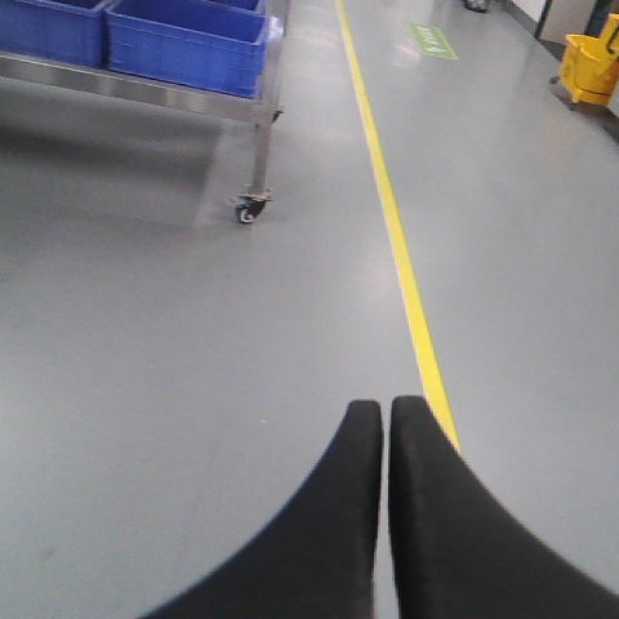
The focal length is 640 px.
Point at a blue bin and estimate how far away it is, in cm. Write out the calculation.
Pixel: (197, 44)
Opposite edges: (108, 26), (264, 56)
Span in pixels = √((264 − 108)² + (56 − 26)²) = 159 px
Physical span ≈ 41.7 cm
Distance from the camera = focal length × physical span ÷ span in pixels = 640 × 41.7 ÷ 159 = 167.8 cm
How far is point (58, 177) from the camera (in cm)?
200.1
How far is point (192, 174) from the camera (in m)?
2.206
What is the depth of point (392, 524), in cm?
10.5
